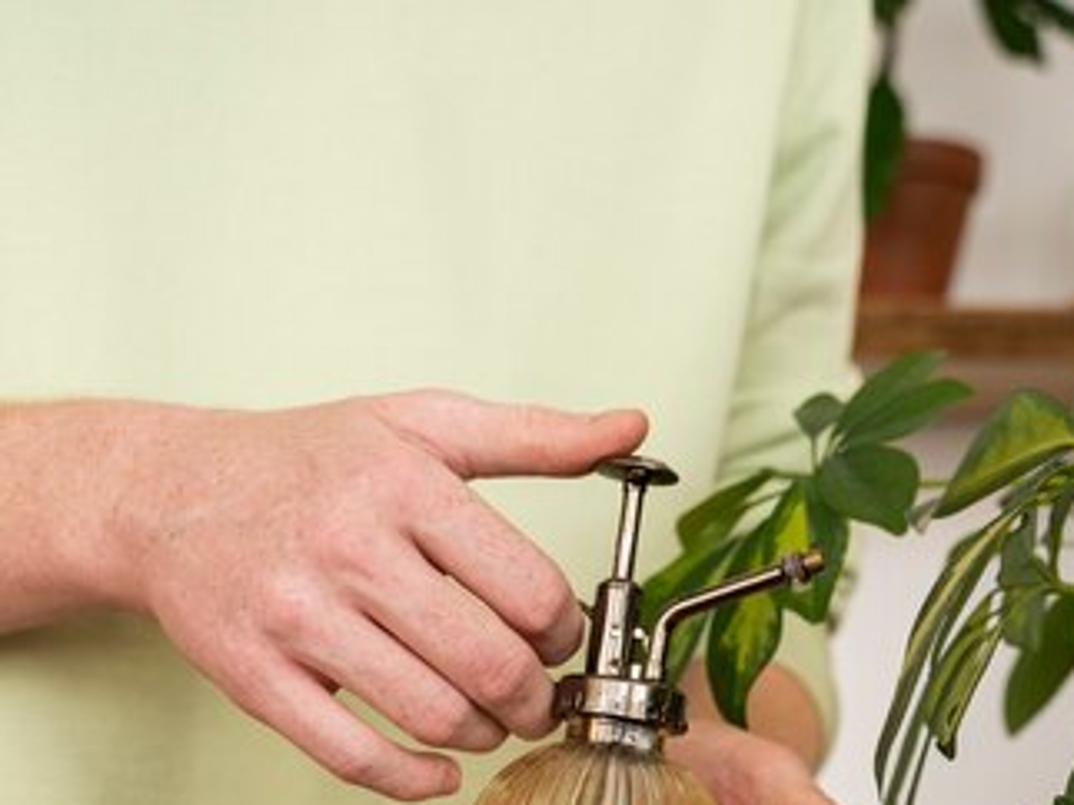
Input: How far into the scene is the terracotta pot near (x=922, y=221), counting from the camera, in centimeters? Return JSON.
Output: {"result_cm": 196.5}
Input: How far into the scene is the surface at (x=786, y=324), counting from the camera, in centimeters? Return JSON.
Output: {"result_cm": 146.8}
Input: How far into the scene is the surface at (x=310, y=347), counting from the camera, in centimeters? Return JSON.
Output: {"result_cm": 132.5}
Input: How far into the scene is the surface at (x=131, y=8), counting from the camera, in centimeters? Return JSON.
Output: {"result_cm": 130.9}
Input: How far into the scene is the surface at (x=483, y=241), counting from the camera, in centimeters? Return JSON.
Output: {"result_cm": 135.7}
